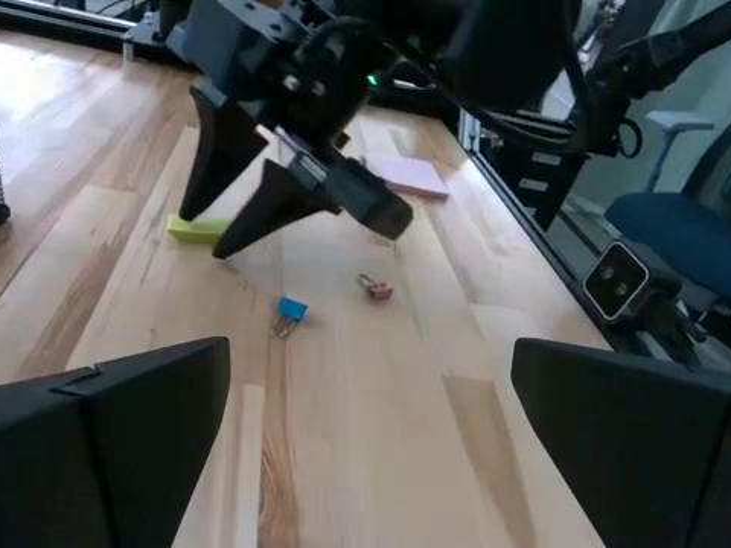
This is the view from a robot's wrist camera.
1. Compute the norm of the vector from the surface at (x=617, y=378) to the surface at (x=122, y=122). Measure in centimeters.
48 cm
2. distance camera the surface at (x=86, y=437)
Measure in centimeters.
6 cm
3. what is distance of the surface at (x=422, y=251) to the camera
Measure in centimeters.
39 cm
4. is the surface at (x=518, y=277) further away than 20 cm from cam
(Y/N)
Y
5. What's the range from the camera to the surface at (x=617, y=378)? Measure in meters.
0.08 m
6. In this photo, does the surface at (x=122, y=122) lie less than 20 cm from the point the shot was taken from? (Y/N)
N
